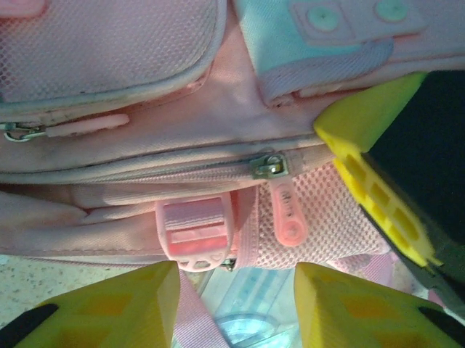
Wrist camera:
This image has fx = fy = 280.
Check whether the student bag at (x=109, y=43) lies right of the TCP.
No

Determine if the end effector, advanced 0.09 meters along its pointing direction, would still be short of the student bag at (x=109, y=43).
No

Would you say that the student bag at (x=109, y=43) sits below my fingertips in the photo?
No

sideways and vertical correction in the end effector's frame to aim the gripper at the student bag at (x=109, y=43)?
Left by 0.049 meters, then up by 0.068 meters

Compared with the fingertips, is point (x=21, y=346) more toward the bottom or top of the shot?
Bottom

